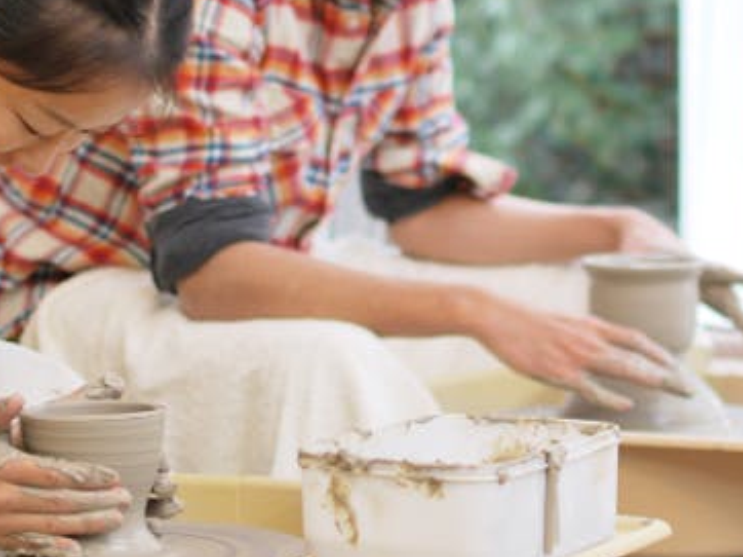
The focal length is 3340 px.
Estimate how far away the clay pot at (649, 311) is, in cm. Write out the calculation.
Edge pixels: (588, 303), (699, 303)
Physical size ≈ 9.5 cm
Size in the image = 699 − 588 = 111 px
Depth = focal length × physical size / size in the image = 3340 × 9.5 / 111 = 285.9 cm
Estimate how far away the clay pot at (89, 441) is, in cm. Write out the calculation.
Edge pixels: (91, 399), (91, 547)
Physical size ≈ 9.3 cm
Size in the image = 547 − 399 = 148 px
Depth = focal length × physical size / size in the image = 3340 × 9.3 / 148 = 209.9 cm
